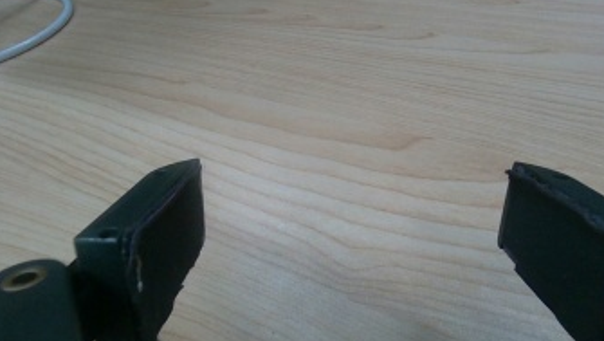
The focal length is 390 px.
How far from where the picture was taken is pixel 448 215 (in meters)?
0.146

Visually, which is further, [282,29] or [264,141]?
[282,29]

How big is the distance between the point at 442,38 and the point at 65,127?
0.714ft

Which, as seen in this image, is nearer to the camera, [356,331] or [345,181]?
[356,331]

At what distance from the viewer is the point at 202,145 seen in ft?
0.607

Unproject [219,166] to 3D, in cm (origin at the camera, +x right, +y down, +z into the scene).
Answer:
(-3.6, -0.2, 17.4)

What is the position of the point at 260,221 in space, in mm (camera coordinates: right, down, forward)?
(-16, 19, 152)

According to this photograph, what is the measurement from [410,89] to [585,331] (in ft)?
0.497

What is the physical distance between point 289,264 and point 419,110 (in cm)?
10.2

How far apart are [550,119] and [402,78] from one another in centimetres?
7.4

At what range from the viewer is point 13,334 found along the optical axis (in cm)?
5.0

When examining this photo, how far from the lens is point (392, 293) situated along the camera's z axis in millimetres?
127

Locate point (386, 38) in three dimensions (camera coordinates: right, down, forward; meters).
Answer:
(0.053, -0.082, 0.240)

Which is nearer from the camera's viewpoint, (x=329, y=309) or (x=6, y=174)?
(x=329, y=309)

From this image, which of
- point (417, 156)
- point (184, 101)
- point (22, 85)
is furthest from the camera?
point (22, 85)

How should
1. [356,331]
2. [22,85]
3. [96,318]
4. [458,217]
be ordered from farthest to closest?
[22,85] → [458,217] → [356,331] → [96,318]

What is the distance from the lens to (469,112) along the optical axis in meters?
0.186

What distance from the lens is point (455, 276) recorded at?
5.09 inches

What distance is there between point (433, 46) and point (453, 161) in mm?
98

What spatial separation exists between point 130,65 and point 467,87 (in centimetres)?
19.6

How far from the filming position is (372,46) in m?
0.236

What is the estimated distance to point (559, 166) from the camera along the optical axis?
0.158 meters

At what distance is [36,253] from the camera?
0.150 m
